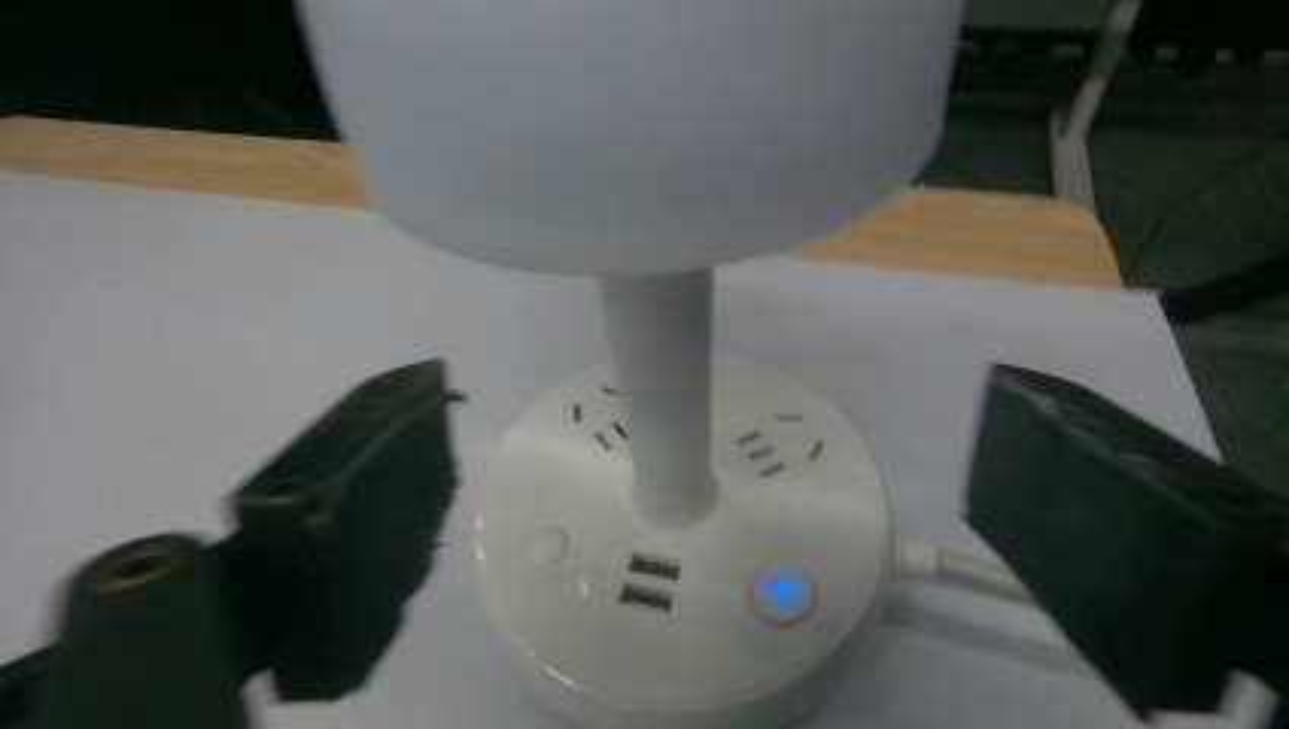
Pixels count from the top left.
> i need the depth for the lamp stem located at (655, 305)
Measure in millimeters.
Approx. 126 mm
> dist the lamp stem located at (655, 305) to the round button located at (779, 590)? Measure in millimeters.
Approx. 84 mm
> Does the round button located at (779, 590) surpass 30 mm in width?
No
